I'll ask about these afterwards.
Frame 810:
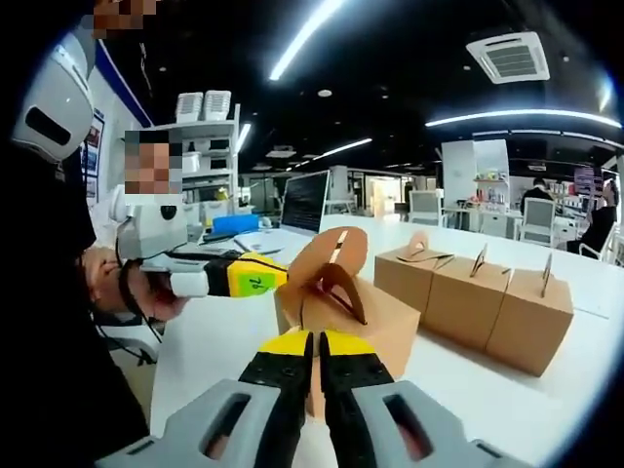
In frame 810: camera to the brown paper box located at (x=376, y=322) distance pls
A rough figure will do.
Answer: Approx. 129 millimeters.
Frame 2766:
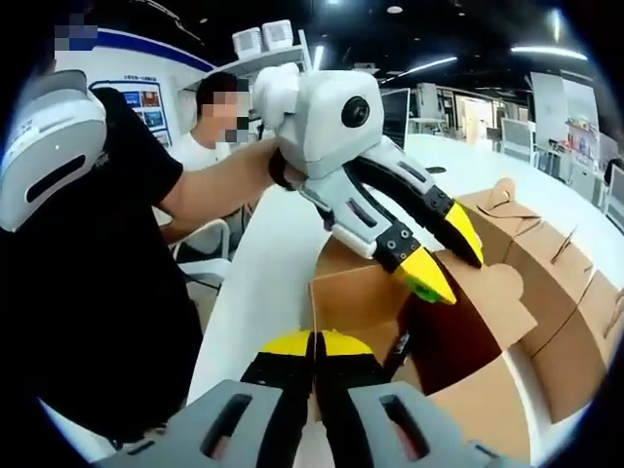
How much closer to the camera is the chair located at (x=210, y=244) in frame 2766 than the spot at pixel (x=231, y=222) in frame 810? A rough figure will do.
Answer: 304 millimeters.
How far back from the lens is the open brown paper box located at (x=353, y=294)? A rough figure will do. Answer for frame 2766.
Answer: Approx. 155 millimeters.
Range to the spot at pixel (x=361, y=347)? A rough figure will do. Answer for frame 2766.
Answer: Approx. 88 millimeters.
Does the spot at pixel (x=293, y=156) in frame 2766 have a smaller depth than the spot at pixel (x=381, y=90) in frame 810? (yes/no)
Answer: Yes.
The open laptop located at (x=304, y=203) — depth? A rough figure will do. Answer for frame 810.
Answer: Approx. 817 millimeters.
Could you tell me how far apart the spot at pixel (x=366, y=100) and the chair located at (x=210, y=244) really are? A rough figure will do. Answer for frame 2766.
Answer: Approx. 838 millimeters.
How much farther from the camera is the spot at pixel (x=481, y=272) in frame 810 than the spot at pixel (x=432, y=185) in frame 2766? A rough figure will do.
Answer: 45 millimeters.
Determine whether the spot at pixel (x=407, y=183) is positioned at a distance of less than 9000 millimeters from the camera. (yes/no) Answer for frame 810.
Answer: Yes.
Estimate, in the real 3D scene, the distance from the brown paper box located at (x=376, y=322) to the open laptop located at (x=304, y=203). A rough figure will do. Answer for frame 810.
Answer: Approx. 718 millimeters.
